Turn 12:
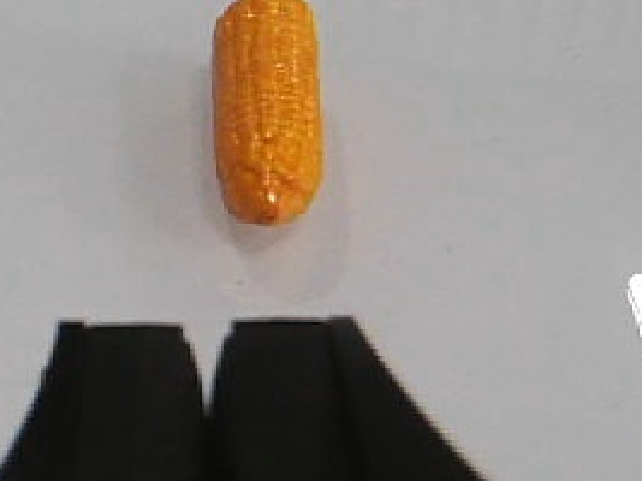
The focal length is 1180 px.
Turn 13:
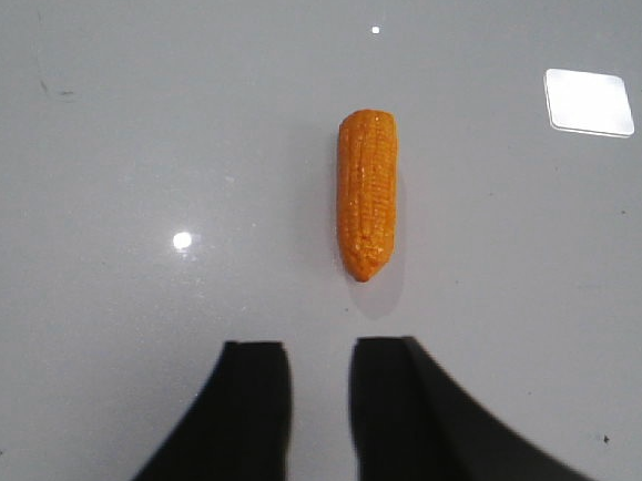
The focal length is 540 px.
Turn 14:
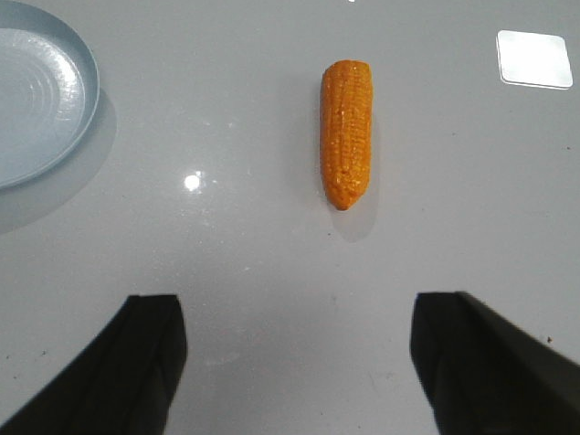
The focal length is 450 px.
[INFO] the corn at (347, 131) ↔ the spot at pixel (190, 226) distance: 14.2 centimetres.
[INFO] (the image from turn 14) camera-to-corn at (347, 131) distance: 34.7 centimetres.
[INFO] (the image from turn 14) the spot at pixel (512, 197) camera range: 36.9 centimetres.
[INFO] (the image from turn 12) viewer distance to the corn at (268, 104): 42.4 centimetres.
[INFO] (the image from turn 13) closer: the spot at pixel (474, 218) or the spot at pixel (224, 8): The spot at pixel (474, 218).
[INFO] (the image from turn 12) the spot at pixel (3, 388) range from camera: 34.6 centimetres.
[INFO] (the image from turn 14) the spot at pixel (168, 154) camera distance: 37.8 centimetres.
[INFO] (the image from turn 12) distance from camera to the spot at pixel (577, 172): 48.5 centimetres.
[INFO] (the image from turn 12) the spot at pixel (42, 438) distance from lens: 9.5 centimetres.
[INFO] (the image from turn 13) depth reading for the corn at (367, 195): 36.3 centimetres.
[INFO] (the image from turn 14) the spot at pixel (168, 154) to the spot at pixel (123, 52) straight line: 13.0 centimetres.
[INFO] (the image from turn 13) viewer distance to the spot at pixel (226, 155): 42.2 centimetres.
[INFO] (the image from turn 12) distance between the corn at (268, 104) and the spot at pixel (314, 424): 33.0 centimetres.
